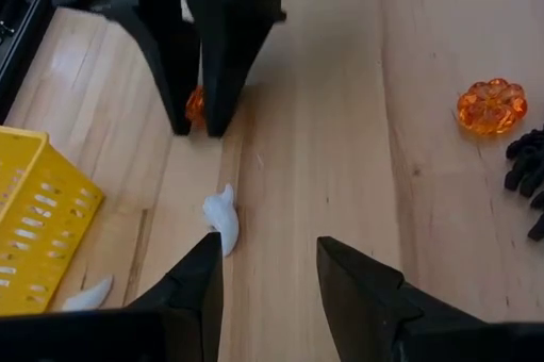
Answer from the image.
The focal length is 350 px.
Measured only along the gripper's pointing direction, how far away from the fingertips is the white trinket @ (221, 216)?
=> about 6.0 cm
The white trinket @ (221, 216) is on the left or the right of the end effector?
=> left
